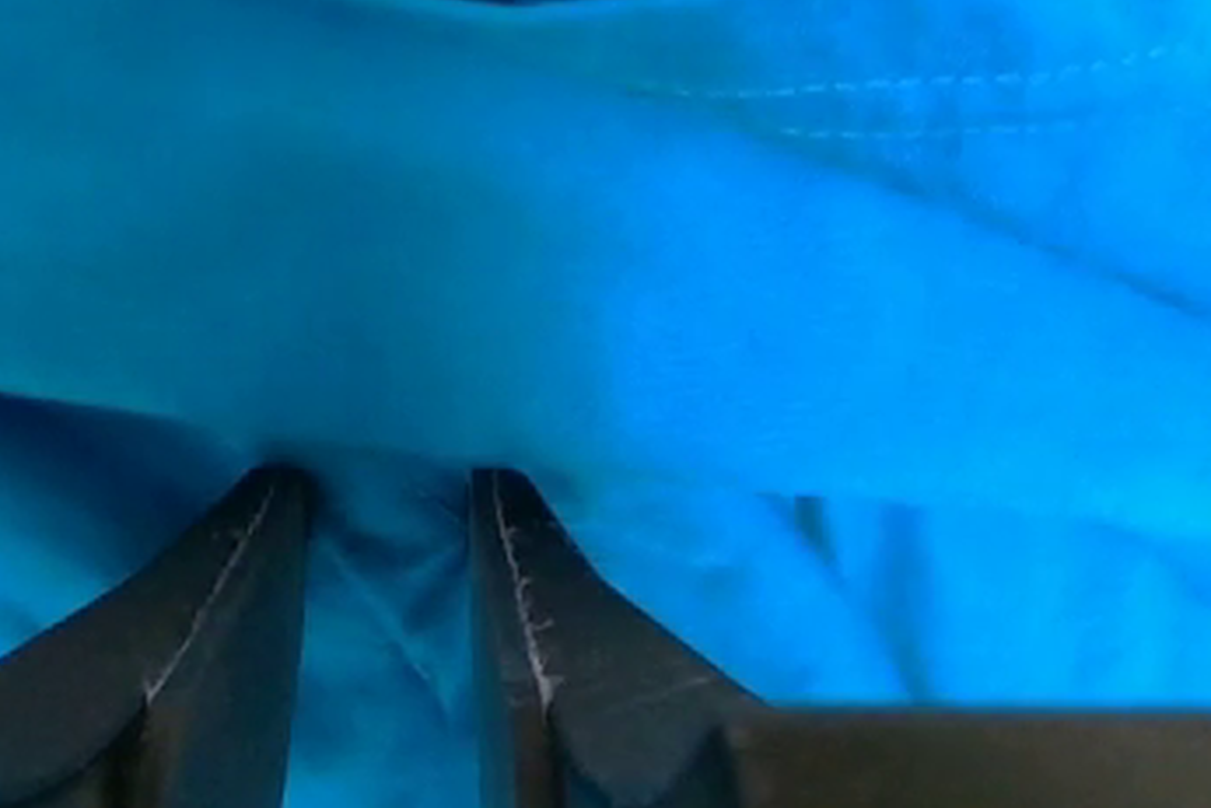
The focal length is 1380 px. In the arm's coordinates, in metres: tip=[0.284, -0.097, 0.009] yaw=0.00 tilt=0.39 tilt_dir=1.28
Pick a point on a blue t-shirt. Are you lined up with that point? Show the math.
Blue t-shirt: pixel (495, 159)
Spot straight below the gripper: (382, 496)
Gap right in the image ~ 0.010 m
Gap up in the image ~ 0.041 m
Image right, in the arm's axes = (cos(yaw), sin(yaw)) = (cos(0.00), sin(0.00)) = (1.000, 0.000)
Image up, in the arm's axes = (-sin(yaw), cos(yaw)) = (0.000, 1.000)
Move = gap right * image right + gap up * image up = 0.010 * (1.000, 0.000) + 0.041 * (0.000, 1.000) = (0.010, 0.041) m
Target = tip + move = (0.284, -0.097) + (0.010, 0.041) = (0.294, -0.056) m
Length of the move = sqrt(0.010**2 + 0.041**2) = 0.042 m
Lined up (within 0.02 m)? 0.042 >= 0.02, so no
